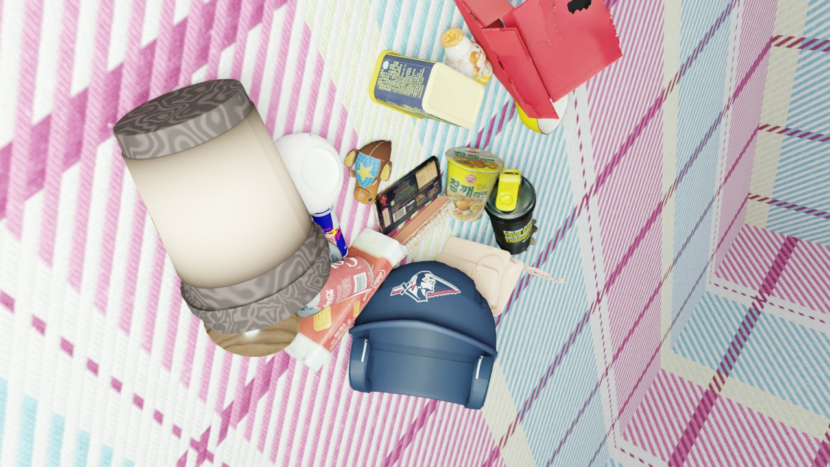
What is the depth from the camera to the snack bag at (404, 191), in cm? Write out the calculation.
Opposite edges: (378, 221), (440, 169)
Actual size parallel to the image plane ≈ 13.1 cm
Size in the image = √((440 − 378)² + (221 − 169)²) = 81 px
Focal length ≈ 600 px
Distance from the camera = focal length × actual size ÷ size in the image = 600 × 13.1 ÷ 81 = 97.0 cm
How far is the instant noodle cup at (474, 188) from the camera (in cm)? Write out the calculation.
Opposite edges: (472, 147), (472, 221)
Actual size parallel to the image plane ≈ 12.7 cm
Size in the image = 221 − 147 = 74 px
Distance from the camera = focal length × actual size ÷ size in the image = 600 × 12.7 ÷ 74 = 103.0 cm
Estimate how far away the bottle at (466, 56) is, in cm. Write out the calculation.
Opposite edges: (441, 36), (490, 79)
Actual size parallel to the image plane ≈ 10.2 cm
Size in the image = √((490 − 441)² + (79 − 36)²) = 65 px
Distance from the camera = focal length × actual size ÷ size in the image = 600 × 10.2 ÷ 65 = 94.2 cm
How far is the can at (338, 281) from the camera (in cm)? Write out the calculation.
Opposite edges: (306, 305), (372, 278)
Actual size parallel to the image plane ≈ 9.7 cm
Size in the image = √((372 − 306)² + (305 − 278)²) = 71 px
Distance from the camera = focal length × actual size ÷ size in the image = 600 × 9.7 ÷ 71 = 82.0 cm
